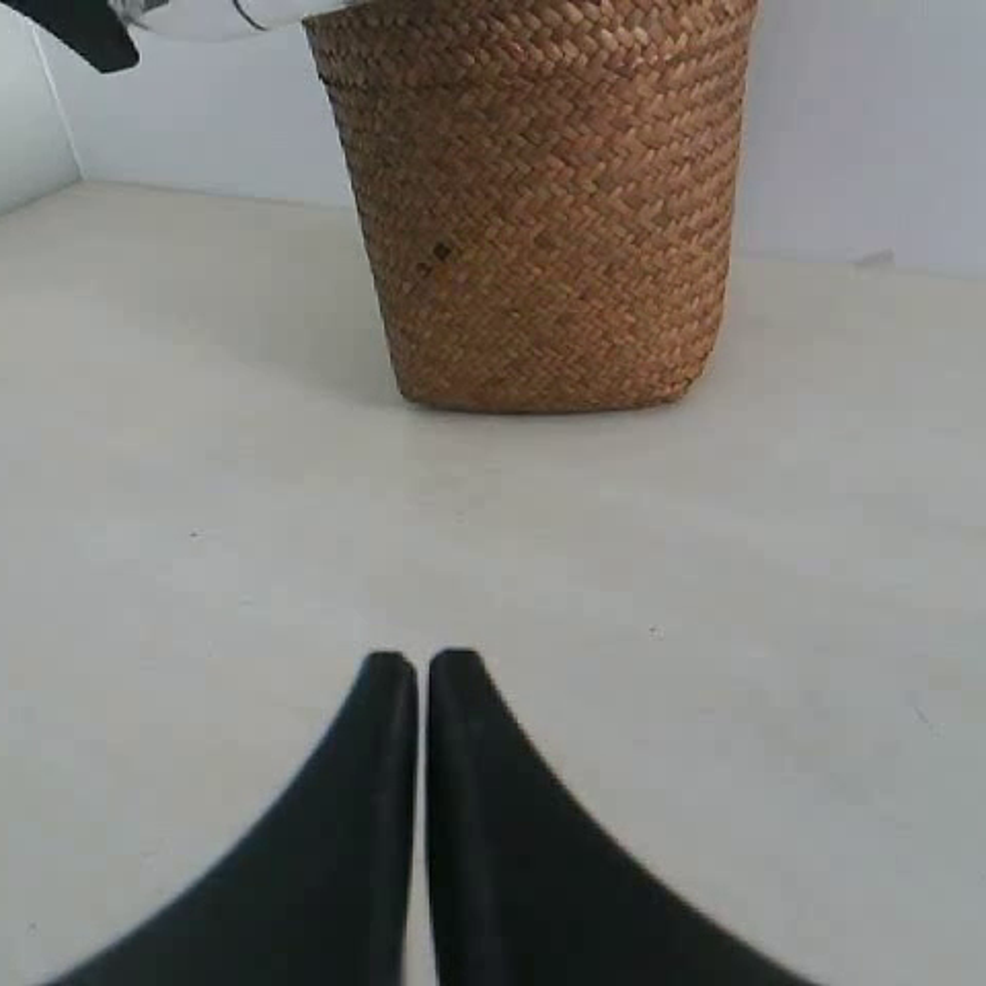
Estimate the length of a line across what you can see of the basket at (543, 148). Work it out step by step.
Actual size ≈ 19.3 cm
Edge pixels: (358, 206), (732, 206)
Apparent size = 732 - 358 = 374 px
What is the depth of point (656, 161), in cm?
46.7
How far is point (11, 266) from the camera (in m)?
0.93
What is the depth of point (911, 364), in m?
0.55
